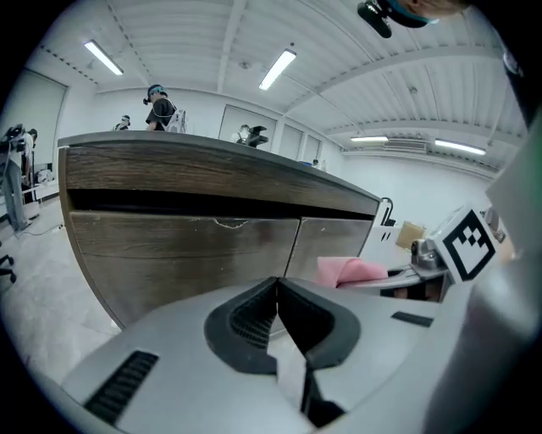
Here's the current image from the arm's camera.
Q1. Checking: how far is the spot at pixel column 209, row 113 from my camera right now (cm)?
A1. Approx. 260 cm.

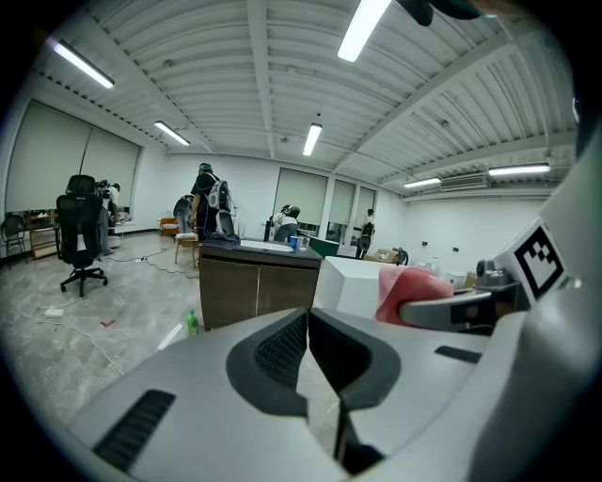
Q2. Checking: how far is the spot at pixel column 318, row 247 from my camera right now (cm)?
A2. Approx. 388 cm.

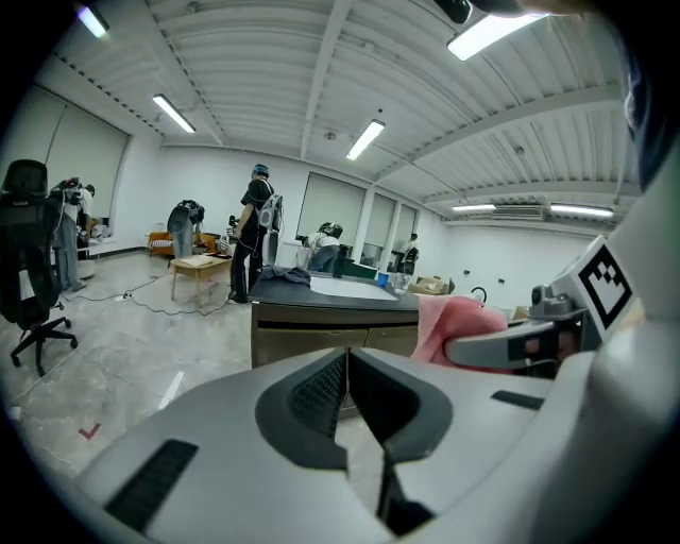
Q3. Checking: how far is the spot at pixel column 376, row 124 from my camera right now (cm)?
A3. Approx. 160 cm.

